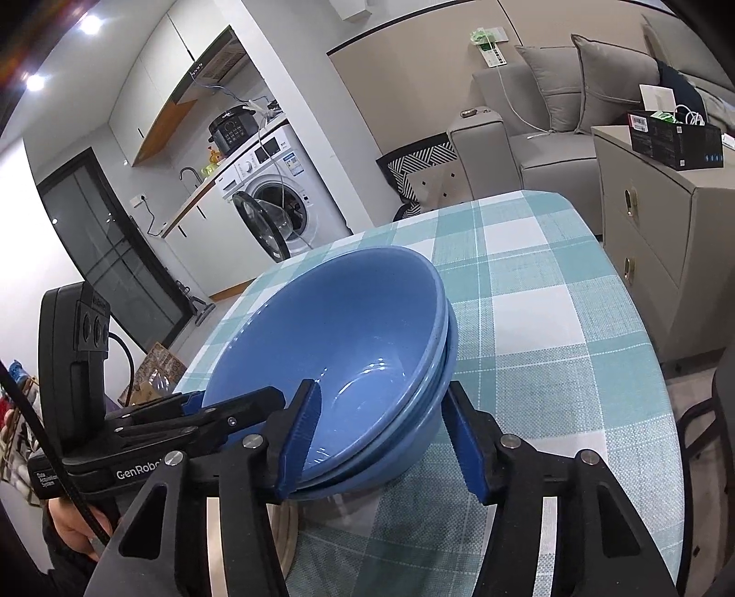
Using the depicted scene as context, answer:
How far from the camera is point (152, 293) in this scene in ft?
6.161

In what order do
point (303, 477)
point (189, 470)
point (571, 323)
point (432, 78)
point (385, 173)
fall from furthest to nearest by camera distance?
point (385, 173)
point (432, 78)
point (571, 323)
point (303, 477)
point (189, 470)

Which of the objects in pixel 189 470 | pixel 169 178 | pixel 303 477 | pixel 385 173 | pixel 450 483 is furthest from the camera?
pixel 169 178

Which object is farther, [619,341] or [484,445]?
[619,341]

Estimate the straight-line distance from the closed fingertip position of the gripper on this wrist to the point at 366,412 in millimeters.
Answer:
73

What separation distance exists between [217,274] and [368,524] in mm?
2397

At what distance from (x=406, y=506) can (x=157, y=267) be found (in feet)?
8.935

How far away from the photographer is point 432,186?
158.8cm

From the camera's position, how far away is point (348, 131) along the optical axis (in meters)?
1.217

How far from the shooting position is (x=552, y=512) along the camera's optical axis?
0.107 meters

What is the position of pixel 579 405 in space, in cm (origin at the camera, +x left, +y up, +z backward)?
(-13.2, -5.8, -14.6)

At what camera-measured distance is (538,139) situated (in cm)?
85.1

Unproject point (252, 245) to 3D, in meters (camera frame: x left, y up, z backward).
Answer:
(0.858, 0.484, -1.709)

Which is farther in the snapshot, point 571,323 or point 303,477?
point 571,323

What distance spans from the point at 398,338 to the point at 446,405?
9.8cm

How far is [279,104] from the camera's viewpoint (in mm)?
941

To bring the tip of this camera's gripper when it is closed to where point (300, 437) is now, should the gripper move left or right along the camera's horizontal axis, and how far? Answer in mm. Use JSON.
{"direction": "left", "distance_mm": 29}

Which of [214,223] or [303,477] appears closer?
[303,477]

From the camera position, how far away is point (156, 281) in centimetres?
190.5

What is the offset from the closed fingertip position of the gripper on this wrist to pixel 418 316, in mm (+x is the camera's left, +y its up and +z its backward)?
(-24, 37, -51)

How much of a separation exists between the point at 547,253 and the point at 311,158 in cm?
119.9

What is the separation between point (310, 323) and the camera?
0.745 feet

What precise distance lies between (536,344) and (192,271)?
107.60 inches

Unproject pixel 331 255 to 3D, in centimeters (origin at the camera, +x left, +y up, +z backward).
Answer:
(9.2, 11.7, -52.0)

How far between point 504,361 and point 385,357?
9.3 cm

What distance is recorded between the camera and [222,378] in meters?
0.175

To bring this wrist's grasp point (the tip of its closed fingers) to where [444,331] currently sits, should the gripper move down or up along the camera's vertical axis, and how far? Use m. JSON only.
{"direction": "up", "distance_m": 0.031}
